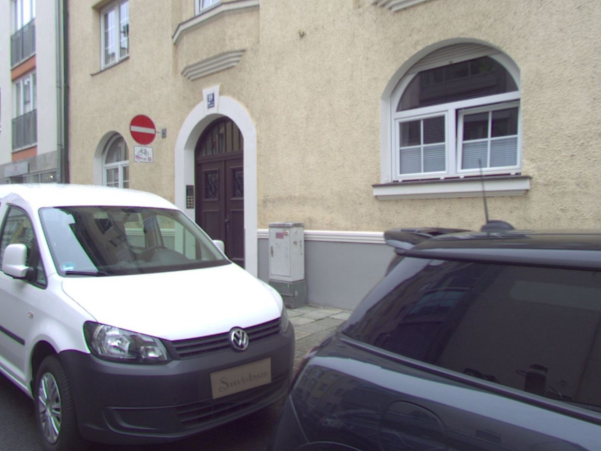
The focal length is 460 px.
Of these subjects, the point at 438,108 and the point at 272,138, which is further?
the point at 272,138

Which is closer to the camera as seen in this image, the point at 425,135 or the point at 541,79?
the point at 541,79

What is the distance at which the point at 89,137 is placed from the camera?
1133 cm

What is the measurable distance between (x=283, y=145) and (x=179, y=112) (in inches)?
113

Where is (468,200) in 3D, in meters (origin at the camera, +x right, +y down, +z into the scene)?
(1.90, -0.28, 5.29)

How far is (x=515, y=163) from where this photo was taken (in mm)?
5216

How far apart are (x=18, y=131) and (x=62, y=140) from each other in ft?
12.2

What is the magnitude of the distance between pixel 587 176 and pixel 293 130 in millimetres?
3894

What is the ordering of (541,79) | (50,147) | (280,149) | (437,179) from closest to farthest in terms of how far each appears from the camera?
(541,79) < (437,179) < (280,149) < (50,147)

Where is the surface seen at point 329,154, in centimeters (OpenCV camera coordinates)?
(41, -99, 653)

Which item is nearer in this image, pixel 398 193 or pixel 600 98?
pixel 600 98

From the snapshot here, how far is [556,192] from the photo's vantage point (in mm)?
4685

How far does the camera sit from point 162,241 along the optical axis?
15.5 feet

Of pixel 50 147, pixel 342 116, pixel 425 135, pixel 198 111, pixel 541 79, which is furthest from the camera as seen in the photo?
pixel 50 147

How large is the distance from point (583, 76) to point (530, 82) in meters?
0.47

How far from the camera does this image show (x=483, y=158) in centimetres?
554

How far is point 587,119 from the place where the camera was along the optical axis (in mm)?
4496

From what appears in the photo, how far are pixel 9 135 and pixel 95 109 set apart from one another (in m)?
6.36

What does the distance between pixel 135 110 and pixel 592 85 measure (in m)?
8.54

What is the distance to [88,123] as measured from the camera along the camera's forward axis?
11465mm

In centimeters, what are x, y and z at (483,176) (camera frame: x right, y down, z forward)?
(202, -53, 514)

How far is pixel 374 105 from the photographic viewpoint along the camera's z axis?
6.02m

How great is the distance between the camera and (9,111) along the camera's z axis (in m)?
15.3
